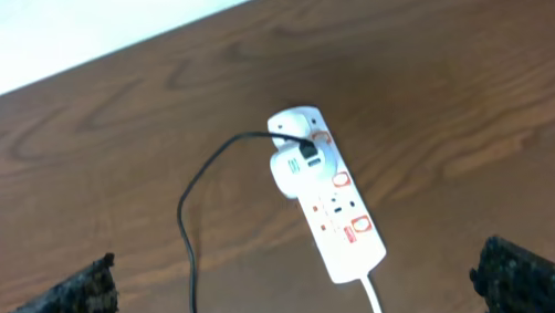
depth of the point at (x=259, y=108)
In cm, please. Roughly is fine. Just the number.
48
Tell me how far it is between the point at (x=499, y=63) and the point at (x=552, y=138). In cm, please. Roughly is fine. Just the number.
12
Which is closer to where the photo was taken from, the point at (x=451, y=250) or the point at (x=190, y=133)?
point at (x=451, y=250)
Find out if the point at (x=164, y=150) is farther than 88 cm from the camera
no
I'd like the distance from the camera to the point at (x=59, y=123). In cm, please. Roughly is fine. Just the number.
51
